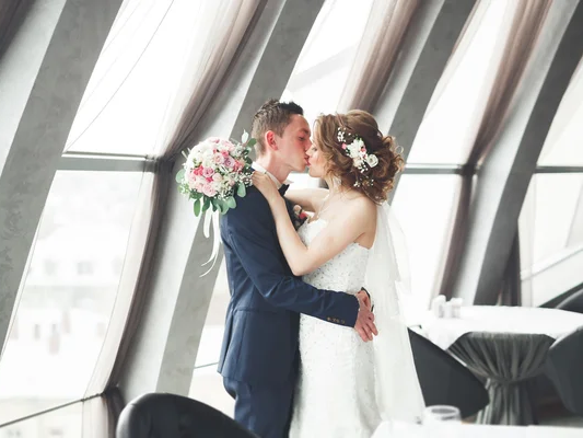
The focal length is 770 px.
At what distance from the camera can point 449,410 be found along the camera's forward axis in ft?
6.60

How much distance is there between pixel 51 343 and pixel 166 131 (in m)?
1.40

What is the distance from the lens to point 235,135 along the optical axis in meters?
4.56

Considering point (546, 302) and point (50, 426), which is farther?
point (546, 302)

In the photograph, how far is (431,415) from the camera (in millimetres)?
2003

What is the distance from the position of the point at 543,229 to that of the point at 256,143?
5.88 metres

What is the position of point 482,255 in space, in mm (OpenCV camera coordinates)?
(1788, 342, 7136)

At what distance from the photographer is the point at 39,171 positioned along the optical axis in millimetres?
3511

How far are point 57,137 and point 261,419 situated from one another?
1593 mm

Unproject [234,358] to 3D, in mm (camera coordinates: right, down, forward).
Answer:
(-223, 547, 3008)

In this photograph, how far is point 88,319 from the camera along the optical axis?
4680 mm

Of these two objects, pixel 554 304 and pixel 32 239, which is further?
pixel 554 304

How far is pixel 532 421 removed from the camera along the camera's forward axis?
17.7 feet

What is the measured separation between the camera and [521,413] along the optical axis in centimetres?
533

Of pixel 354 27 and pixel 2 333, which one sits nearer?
pixel 2 333

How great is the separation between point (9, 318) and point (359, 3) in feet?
10.8

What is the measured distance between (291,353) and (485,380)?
3.29m

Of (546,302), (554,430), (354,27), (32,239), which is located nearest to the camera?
(554,430)

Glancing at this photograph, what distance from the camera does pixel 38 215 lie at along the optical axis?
11.8ft

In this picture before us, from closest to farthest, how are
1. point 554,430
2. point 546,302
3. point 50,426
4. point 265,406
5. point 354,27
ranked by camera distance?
point 554,430
point 265,406
point 50,426
point 354,27
point 546,302

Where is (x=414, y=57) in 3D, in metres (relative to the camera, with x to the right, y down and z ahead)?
(0.90, -1.19, 5.64)

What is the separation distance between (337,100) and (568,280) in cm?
436

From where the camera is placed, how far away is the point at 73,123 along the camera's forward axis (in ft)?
12.9
